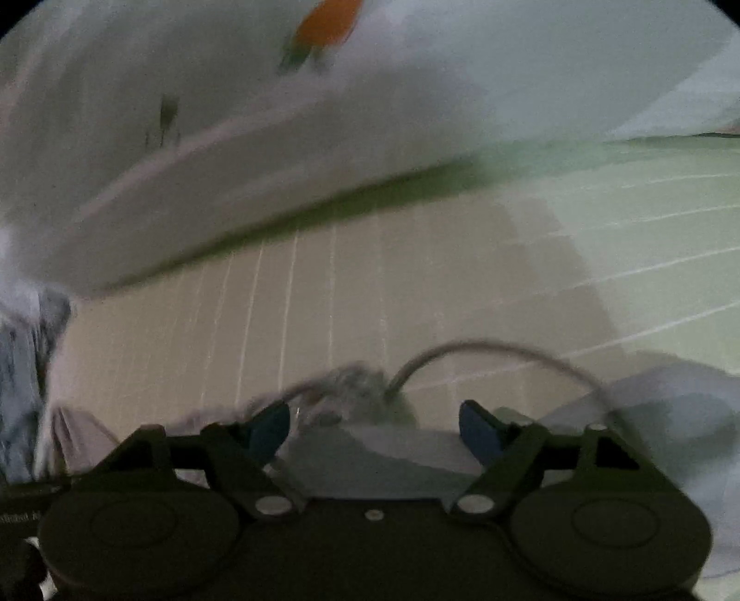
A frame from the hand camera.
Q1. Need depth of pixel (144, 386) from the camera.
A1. 26.7 cm.

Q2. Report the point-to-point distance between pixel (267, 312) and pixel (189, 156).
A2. 13.1 cm.

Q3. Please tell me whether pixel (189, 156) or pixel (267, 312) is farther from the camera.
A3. Pixel (267, 312).

